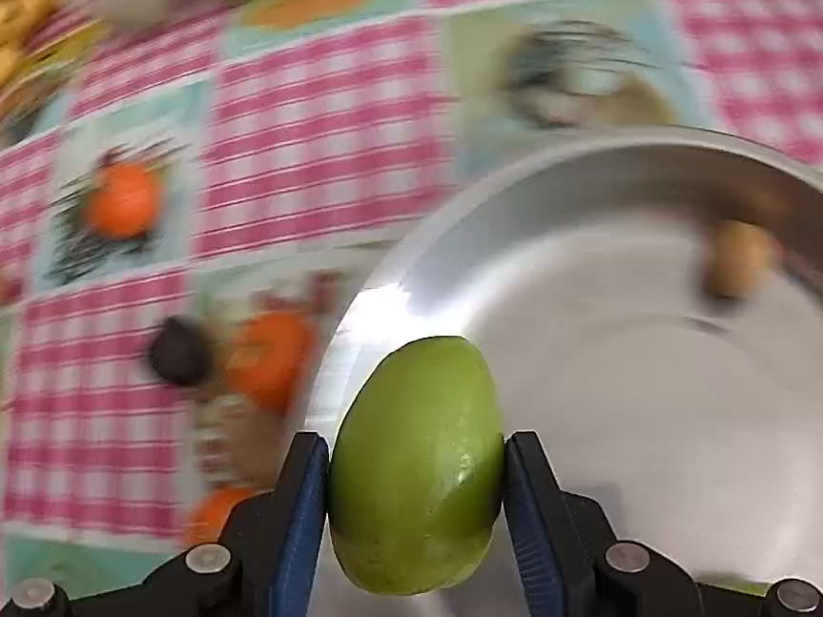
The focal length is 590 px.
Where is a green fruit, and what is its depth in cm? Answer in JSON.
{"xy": [414, 480], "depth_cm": 10.2}
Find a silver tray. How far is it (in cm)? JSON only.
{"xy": [785, 433], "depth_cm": 17.1}
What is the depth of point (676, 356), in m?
0.193
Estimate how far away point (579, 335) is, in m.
0.204
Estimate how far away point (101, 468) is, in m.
0.231
